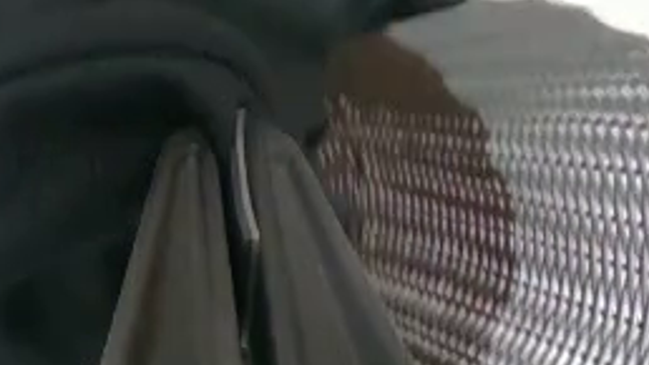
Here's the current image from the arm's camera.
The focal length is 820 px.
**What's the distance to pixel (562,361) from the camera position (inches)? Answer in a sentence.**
In camera coordinates, pixel (562,361) has a depth of 23 in.

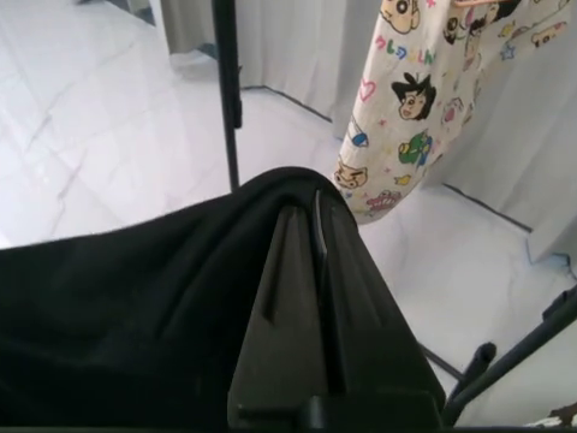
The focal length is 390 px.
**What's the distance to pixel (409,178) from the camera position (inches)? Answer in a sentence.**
In camera coordinates, pixel (409,178) has a depth of 19 in.

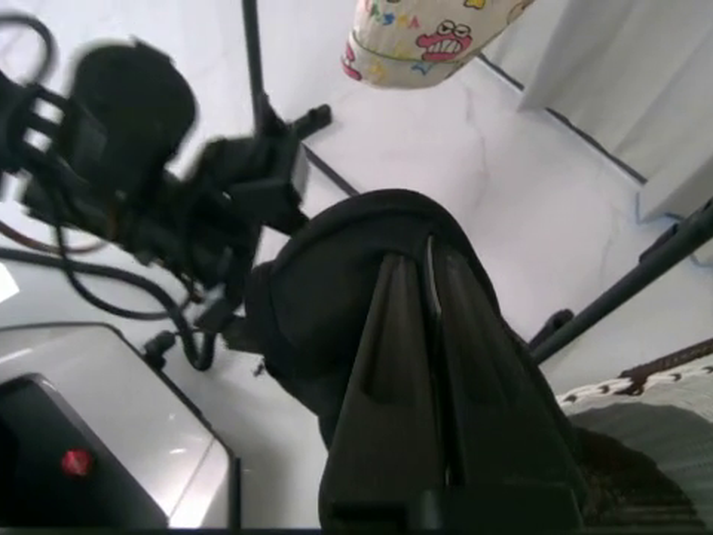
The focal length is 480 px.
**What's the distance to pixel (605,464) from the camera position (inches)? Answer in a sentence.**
In camera coordinates, pixel (605,464) has a depth of 28 in.

